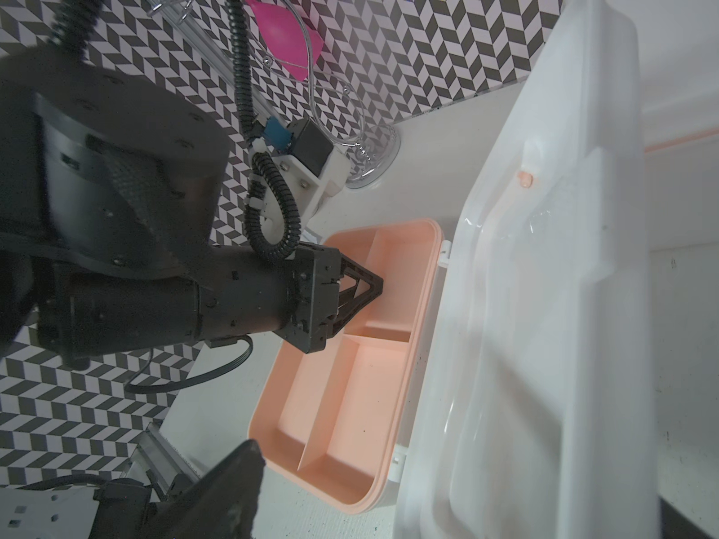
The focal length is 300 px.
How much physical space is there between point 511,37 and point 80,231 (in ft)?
1.832

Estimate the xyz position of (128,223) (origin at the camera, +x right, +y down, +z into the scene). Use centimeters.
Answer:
(-9.8, -1.8, 14.1)

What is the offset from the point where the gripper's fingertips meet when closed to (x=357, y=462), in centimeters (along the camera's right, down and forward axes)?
(-1.1, 8.9, 14.1)

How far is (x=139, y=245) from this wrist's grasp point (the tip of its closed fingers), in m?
0.140

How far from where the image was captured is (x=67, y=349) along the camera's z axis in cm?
15.3

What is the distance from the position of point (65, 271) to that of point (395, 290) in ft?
0.707

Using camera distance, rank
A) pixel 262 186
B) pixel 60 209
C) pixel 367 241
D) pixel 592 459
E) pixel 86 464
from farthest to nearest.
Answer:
pixel 86 464, pixel 367 241, pixel 262 186, pixel 60 209, pixel 592 459

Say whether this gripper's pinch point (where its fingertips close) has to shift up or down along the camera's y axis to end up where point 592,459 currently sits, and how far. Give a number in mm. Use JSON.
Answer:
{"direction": "up", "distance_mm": 22}

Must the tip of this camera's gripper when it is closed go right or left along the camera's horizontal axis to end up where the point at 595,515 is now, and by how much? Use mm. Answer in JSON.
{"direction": "right", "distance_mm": 30}

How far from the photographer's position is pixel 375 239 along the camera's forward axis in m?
0.305

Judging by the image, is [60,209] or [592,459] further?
[60,209]

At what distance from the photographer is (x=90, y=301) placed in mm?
153

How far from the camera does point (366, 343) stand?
0.917ft

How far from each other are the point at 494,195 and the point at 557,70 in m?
0.076

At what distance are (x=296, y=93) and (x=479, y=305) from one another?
2.345 ft

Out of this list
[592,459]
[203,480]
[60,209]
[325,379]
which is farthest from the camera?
[325,379]

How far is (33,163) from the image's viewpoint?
127mm

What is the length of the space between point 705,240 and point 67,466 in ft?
3.098

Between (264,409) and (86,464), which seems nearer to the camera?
(264,409)

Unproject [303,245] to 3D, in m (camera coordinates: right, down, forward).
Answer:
(-0.039, -0.016, 0.224)

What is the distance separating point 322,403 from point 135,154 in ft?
0.687

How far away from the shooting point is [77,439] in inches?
22.95

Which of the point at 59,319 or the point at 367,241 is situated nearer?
the point at 59,319

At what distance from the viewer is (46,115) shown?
116 millimetres

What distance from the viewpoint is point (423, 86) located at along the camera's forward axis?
0.574 metres

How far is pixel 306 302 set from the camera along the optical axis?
0.218 metres

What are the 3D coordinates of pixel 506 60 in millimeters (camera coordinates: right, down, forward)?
(238, -314, 474)
